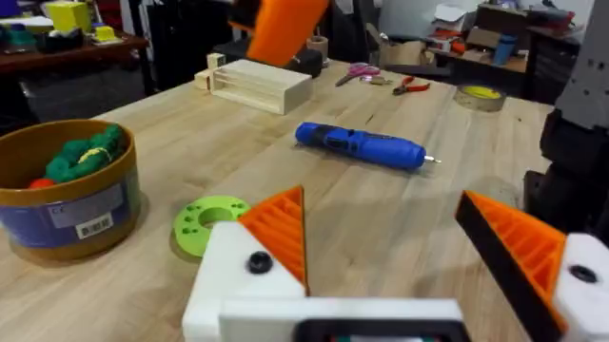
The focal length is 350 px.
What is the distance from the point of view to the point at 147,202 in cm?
43.4

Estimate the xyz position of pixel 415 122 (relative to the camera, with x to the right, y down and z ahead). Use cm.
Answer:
(22.7, -10.5, 69.3)

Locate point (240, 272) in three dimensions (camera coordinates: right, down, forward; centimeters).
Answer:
(-2.3, 3.7, 13.2)

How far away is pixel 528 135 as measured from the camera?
676mm

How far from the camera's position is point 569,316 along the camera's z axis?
5.32 inches

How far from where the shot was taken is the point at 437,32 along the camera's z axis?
7.227ft

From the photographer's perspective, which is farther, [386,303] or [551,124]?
[551,124]

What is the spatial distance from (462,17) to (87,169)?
240.8 centimetres

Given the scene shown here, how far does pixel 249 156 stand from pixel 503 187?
38.6cm

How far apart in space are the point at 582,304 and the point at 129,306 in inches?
12.81

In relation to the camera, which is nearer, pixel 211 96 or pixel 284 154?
pixel 284 154

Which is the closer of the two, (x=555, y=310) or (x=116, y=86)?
(x=555, y=310)

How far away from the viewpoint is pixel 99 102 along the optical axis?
2.743 meters

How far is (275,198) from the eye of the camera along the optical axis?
0.180 m

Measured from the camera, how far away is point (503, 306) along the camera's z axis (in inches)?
13.28

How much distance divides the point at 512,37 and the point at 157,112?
186.8 centimetres

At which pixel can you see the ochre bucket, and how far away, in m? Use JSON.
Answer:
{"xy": [62, 190], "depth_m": 0.295}

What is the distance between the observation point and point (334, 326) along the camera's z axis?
0.352ft
